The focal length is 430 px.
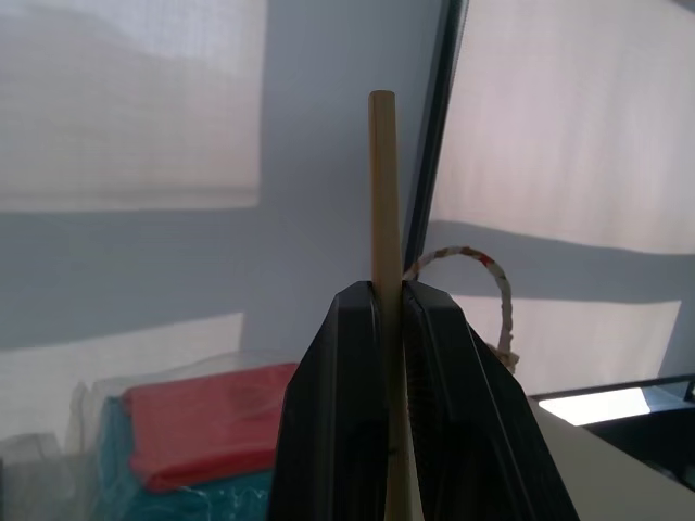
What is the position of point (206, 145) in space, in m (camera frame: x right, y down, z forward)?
(-0.170, -0.142, 0.513)

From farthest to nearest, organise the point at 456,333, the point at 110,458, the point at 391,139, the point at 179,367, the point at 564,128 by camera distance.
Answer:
the point at 564,128 > the point at 179,367 > the point at 110,458 > the point at 391,139 > the point at 456,333

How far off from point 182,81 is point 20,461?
1.485 feet

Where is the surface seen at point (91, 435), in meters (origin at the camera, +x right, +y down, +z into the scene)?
(-0.276, 0.186, 0.454)

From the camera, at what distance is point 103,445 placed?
16.83 inches

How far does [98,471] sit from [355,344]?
455 millimetres

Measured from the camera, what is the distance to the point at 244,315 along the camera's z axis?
582 mm

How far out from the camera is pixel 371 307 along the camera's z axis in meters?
0.08

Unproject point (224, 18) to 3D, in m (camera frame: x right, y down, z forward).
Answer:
(-0.141, -0.280, 0.482)

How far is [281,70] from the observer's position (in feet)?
1.72

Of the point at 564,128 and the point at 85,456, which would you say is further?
the point at 564,128

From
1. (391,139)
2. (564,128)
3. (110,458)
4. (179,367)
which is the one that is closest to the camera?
(391,139)

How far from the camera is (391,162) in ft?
0.33

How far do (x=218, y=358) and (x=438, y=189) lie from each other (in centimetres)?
42.9

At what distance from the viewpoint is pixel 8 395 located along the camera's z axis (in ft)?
1.58

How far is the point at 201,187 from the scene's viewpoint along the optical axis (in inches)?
20.63

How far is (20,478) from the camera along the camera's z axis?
431mm

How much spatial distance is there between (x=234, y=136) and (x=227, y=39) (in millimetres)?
108

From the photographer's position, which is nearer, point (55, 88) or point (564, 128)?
point (55, 88)

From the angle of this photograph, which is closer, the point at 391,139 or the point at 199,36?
the point at 391,139

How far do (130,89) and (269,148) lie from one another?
0.548ft

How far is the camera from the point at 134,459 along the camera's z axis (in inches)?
14.93

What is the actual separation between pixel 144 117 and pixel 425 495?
512 mm
